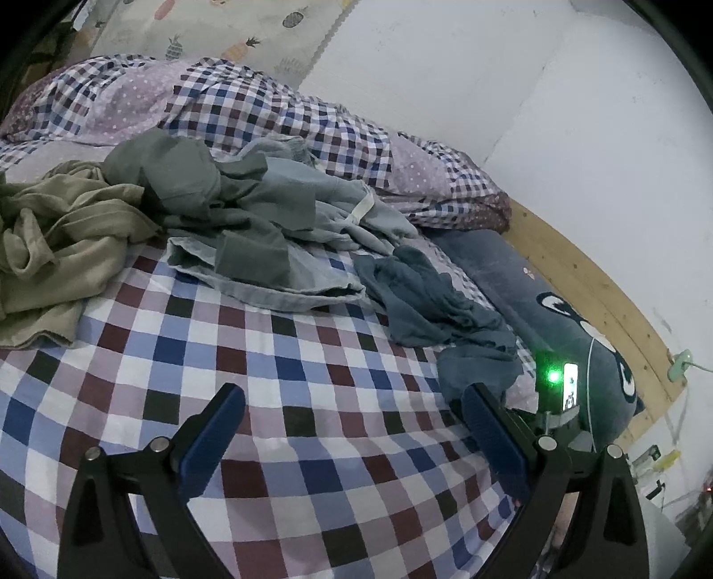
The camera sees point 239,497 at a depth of 4.5 in.
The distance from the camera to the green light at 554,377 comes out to 7.5 in.
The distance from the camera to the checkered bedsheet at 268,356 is 8.6 in.
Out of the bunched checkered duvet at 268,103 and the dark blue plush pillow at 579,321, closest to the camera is the bunched checkered duvet.
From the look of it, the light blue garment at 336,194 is 20.1 in from the camera.
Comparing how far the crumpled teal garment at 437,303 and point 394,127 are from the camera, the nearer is the crumpled teal garment at 437,303.
